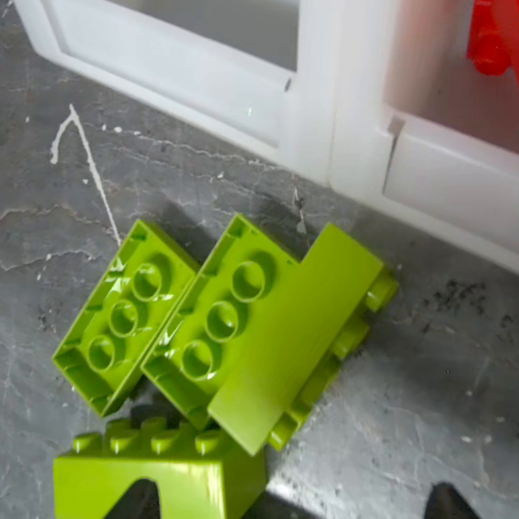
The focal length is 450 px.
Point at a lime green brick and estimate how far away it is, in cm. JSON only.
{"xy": [202, 343], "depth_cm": 15.5}
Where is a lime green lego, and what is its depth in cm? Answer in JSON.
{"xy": [148, 275], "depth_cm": 17.0}
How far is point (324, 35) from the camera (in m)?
0.094
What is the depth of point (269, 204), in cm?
16.4
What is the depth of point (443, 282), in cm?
14.4
